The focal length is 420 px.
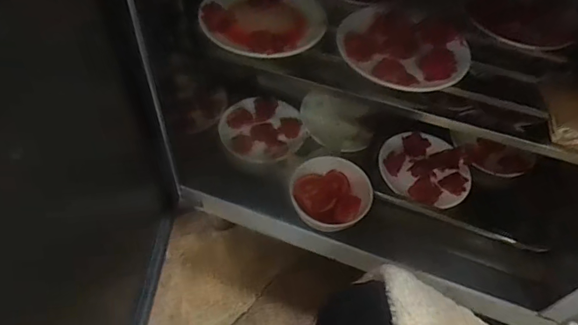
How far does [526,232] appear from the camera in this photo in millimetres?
763

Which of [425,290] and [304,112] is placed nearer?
[425,290]

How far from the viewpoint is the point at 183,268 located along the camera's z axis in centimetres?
89.6

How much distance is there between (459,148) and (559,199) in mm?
188

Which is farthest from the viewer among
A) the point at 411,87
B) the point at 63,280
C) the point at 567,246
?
the point at 567,246

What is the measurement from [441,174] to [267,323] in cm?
44.4

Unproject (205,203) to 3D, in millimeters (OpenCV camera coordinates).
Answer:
(-156, 76, 789)

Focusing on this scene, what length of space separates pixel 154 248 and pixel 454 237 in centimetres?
50.9

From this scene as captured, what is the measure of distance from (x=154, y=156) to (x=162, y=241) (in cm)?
17.2

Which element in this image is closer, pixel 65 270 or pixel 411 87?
pixel 65 270

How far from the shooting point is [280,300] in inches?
33.91

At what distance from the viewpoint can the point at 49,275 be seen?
15.87 inches

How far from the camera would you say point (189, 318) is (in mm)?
823

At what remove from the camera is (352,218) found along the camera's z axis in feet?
2.33

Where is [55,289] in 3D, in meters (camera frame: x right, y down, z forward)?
(-0.231, 0.125, 0.417)

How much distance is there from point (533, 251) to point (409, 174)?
0.24 metres

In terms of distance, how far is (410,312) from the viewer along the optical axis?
0.47 m

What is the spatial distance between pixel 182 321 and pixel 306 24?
1.970 ft

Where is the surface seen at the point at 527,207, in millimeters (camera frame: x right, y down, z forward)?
(430, 82, 763)

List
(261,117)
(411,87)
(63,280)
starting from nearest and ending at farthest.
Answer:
1. (63,280)
2. (411,87)
3. (261,117)

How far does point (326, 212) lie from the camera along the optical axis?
0.70 meters

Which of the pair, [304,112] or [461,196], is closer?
[461,196]

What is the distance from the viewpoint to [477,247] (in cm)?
73.2
